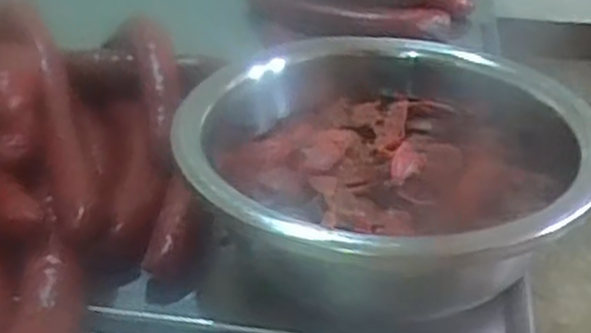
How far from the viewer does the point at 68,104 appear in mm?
659

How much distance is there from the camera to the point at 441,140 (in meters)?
0.55

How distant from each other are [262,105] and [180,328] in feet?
0.63

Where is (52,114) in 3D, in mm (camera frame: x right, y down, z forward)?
(-191, -41, 627)

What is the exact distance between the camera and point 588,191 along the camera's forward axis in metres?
0.48

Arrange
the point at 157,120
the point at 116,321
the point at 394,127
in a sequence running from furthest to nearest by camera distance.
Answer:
the point at 157,120
the point at 394,127
the point at 116,321

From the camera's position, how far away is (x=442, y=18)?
39.74 inches

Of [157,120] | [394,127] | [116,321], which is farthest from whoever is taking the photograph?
[157,120]

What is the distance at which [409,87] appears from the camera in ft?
2.22

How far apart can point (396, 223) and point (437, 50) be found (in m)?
0.24

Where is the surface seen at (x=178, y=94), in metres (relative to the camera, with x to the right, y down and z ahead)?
(-0.091, -0.057, 0.621)

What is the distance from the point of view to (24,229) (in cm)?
50.5

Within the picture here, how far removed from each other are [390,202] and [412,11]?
547mm

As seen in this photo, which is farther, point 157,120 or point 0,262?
point 157,120

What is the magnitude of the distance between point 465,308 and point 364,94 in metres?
0.22

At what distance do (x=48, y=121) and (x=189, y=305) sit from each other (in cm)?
19.5

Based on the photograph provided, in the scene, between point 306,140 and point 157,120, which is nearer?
point 306,140

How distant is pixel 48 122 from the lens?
0.61m

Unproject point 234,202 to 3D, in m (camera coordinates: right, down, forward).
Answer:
(-0.035, 0.021, 0.461)

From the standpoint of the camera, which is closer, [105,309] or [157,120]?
[105,309]

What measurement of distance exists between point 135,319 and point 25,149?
0.16 meters

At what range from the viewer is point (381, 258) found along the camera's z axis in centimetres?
42.9

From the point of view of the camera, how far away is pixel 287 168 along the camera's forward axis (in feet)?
1.74
